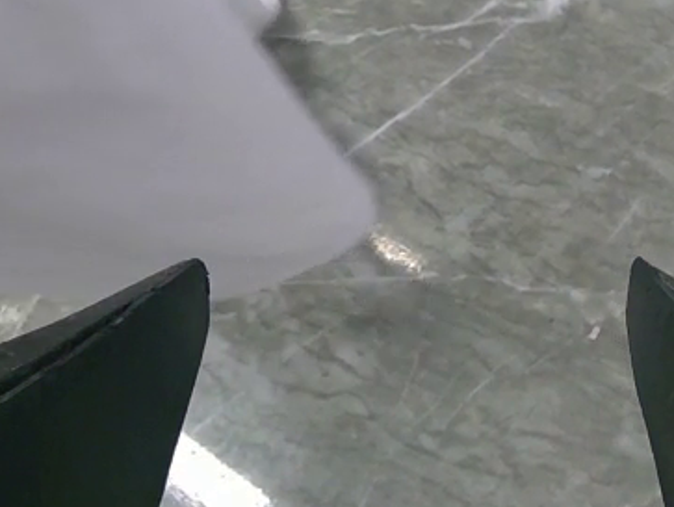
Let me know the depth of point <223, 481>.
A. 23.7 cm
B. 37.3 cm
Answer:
B.
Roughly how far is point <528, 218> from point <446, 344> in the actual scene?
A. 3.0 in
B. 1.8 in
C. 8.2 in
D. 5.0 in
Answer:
A.
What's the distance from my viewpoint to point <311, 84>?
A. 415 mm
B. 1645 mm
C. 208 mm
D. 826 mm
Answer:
A.
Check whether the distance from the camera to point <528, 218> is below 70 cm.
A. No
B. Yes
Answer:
B.
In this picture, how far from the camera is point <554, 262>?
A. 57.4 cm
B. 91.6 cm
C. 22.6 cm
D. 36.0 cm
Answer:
D.
